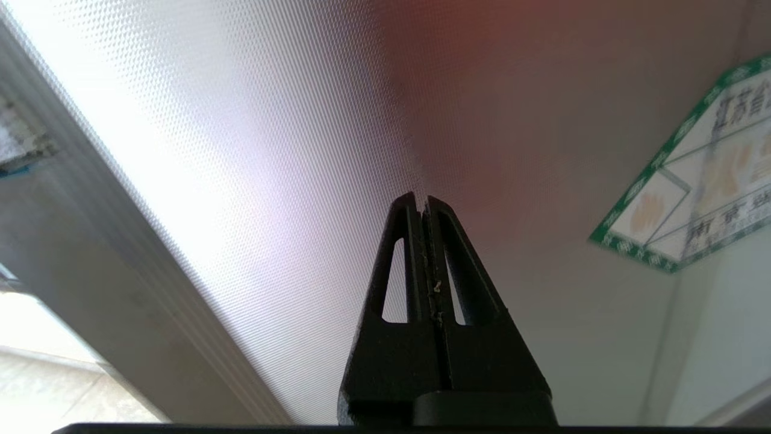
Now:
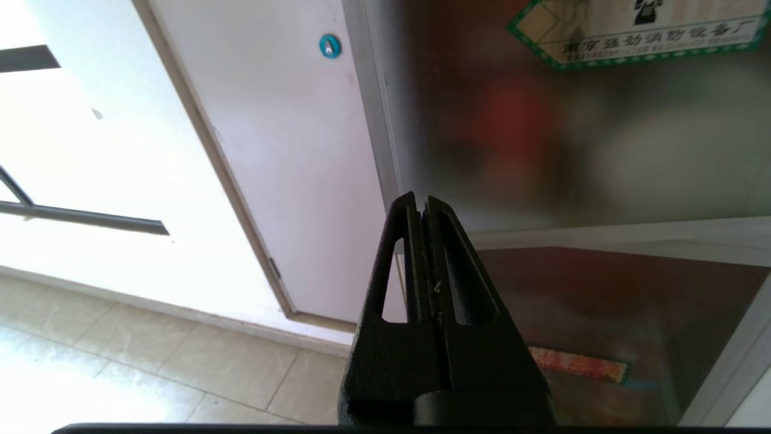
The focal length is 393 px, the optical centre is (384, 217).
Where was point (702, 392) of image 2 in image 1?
out of view
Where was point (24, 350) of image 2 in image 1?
out of view
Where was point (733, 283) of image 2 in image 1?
out of view
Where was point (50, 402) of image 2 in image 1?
out of view
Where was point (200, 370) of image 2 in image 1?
out of view
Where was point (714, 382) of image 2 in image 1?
out of view
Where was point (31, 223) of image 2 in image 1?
out of view
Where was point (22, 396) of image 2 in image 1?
out of view
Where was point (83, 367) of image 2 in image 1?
out of view
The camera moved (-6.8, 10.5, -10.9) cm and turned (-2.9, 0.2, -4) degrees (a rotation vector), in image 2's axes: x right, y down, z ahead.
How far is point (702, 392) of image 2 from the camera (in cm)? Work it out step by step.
Same point in image 1: out of view, so can't triangulate
Depth ≈ 79.5 cm
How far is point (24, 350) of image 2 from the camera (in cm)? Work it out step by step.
Same point in image 1: out of view, so can't triangulate
Depth ≈ 190.4 cm
